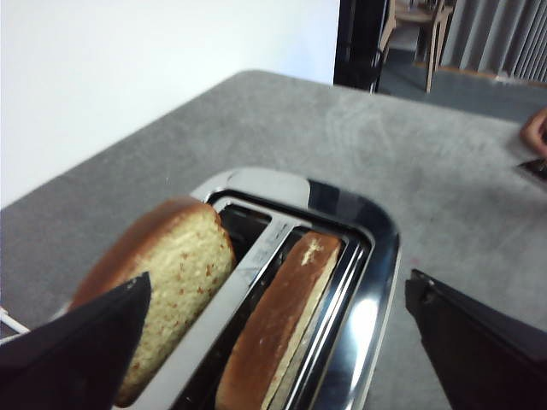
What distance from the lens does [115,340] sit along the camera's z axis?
4.23 inches

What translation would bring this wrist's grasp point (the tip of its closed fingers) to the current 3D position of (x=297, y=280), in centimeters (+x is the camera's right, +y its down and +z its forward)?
(0.8, 0.7, 4.2)

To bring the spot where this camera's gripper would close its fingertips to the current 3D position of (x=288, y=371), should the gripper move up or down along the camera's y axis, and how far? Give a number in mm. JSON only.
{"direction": "down", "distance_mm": 50}

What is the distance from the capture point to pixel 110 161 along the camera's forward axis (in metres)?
0.655

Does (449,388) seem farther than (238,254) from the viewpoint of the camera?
No

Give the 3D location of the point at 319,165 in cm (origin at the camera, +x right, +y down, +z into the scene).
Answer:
(6.5, -6.7, 64.2)

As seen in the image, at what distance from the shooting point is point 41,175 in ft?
1.964

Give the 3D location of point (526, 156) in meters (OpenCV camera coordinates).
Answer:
(0.418, -0.082, 0.661)

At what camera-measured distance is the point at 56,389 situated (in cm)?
8.5

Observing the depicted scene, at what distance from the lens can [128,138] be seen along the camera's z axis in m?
0.712

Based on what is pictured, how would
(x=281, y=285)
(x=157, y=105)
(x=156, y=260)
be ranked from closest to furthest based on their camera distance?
(x=281, y=285) → (x=156, y=260) → (x=157, y=105)

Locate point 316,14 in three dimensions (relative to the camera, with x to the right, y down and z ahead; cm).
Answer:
(12.2, -63.8, 129.8)

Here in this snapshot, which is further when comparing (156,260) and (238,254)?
(238,254)

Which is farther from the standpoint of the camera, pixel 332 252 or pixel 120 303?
pixel 332 252

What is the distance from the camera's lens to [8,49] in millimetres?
496

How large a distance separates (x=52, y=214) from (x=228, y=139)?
0.308 meters

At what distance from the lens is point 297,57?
126.7 centimetres

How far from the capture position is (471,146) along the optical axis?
686 millimetres

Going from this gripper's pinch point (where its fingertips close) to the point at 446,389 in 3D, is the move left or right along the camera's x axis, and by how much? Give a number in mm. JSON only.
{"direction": "right", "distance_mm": 48}

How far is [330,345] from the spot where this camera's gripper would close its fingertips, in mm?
78

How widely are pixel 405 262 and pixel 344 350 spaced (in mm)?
310

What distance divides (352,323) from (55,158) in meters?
0.581

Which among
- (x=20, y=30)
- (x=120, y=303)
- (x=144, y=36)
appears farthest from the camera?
(x=144, y=36)

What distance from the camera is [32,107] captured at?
55.0 cm

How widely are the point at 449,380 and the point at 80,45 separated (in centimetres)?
65.7

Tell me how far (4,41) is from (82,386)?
55.6 centimetres

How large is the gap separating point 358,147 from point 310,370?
0.550 metres
